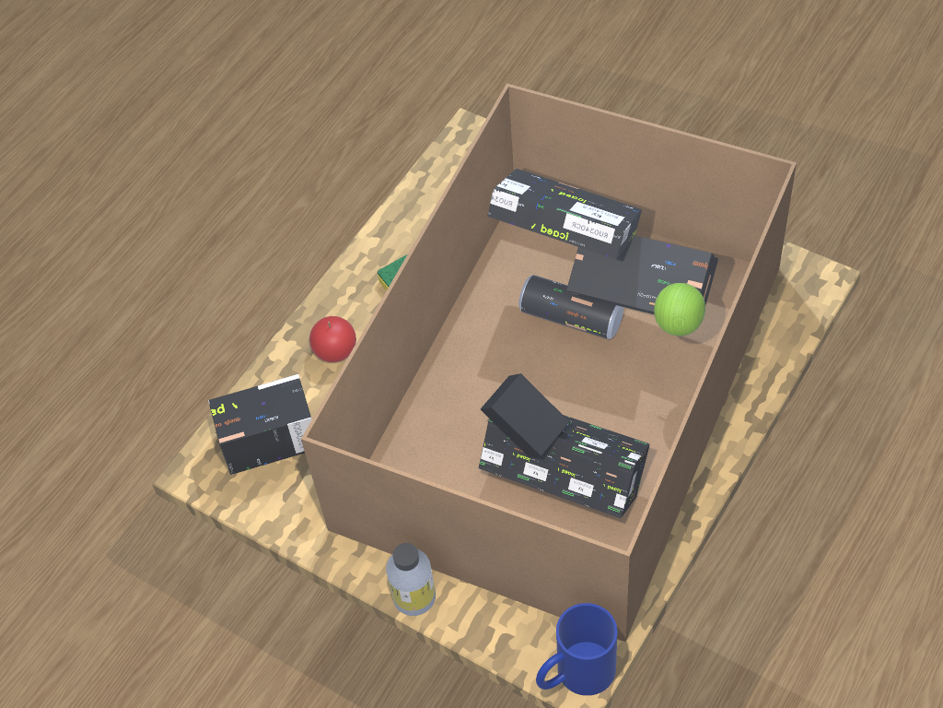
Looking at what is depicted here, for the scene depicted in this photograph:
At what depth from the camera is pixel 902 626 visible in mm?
2829

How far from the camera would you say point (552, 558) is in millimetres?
1738

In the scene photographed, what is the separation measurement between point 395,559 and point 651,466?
37.4 centimetres

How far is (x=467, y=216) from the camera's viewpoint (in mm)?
2069

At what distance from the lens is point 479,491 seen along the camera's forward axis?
1962 millimetres

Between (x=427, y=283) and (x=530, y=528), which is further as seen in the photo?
(x=427, y=283)

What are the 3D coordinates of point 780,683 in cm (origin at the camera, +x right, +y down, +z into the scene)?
(55.7, 59.3, 278.1)

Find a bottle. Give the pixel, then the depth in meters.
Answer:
(411,580), 1.806 meters

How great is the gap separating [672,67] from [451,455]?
1.930 m

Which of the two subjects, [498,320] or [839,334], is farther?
[839,334]

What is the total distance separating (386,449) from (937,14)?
2.309m

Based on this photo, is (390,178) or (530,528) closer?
(530,528)

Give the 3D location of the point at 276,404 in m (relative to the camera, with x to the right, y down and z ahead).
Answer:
(-0.249, 0.064, 1.970)

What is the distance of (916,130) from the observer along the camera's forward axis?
11.518 feet

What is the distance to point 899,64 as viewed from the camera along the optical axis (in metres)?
3.630

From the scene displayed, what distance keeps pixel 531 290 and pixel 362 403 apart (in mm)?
309

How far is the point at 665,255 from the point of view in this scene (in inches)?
78.03

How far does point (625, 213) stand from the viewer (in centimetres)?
196.7
